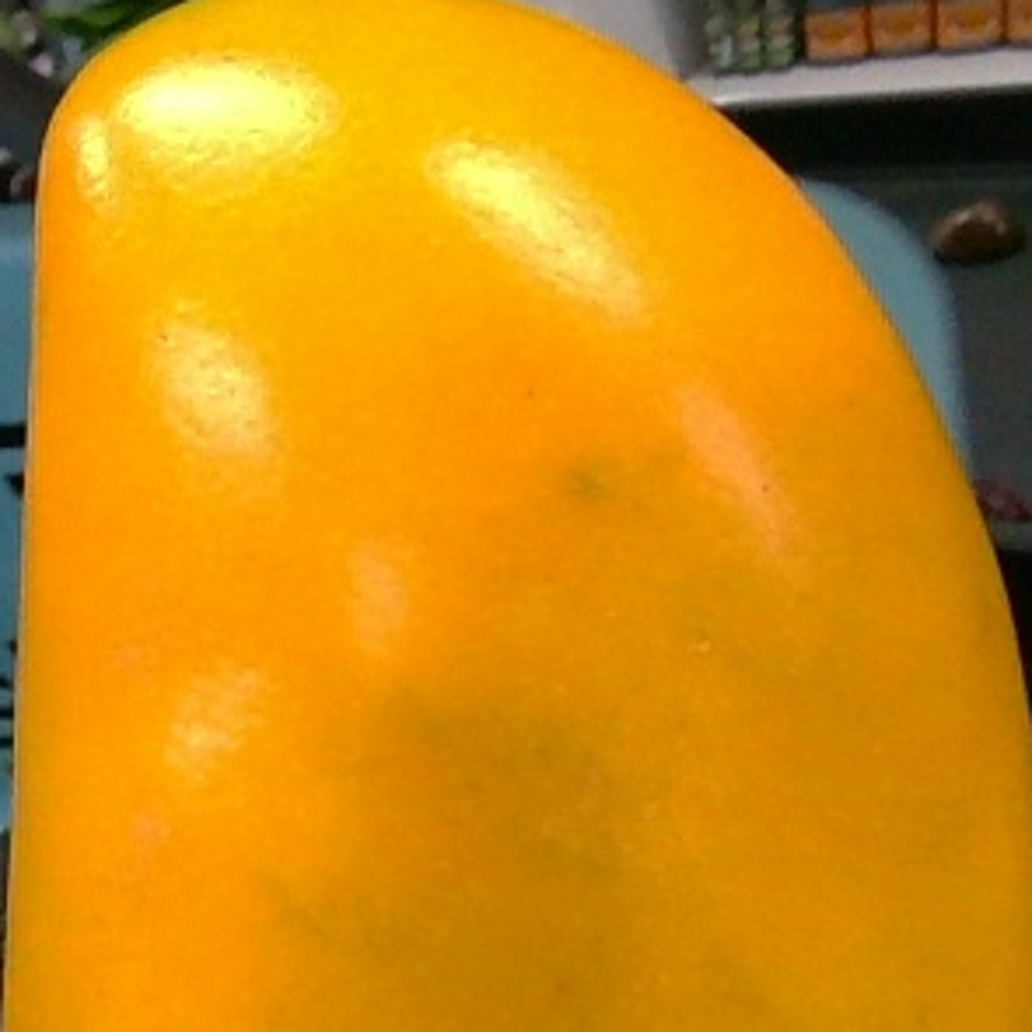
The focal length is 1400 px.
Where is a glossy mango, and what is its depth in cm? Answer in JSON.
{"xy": [540, 974], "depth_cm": 6.5}
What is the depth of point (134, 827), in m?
0.07
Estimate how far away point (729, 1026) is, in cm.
6.5
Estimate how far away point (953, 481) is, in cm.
7.5
